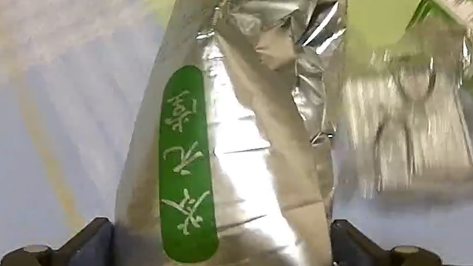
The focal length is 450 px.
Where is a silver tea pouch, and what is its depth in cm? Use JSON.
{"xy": [222, 248], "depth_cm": 11.6}
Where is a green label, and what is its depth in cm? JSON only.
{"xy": [188, 226], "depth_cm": 11.9}
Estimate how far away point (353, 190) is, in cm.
17.8
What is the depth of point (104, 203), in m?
0.170
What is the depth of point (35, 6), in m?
0.221
